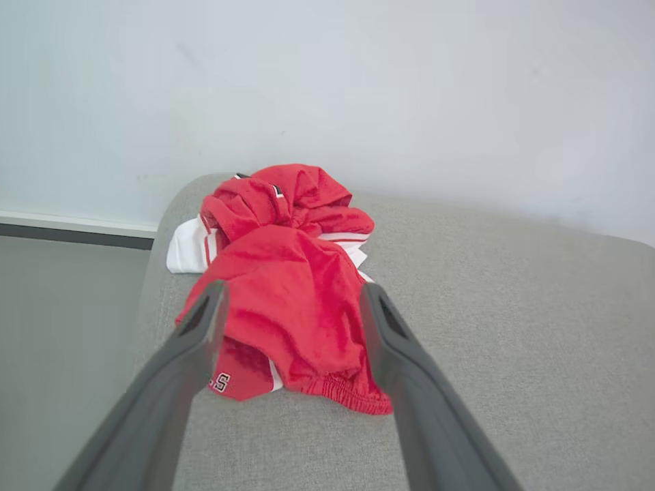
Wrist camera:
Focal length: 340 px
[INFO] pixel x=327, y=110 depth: 53.8 centimeters.
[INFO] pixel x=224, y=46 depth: 46.2 centimeters.
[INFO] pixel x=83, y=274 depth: 66.8 centimeters.
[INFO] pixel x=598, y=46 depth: 50.5 centimeters.
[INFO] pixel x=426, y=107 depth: 54.9 centimeters.
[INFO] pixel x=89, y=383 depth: 53.4 centimeters.
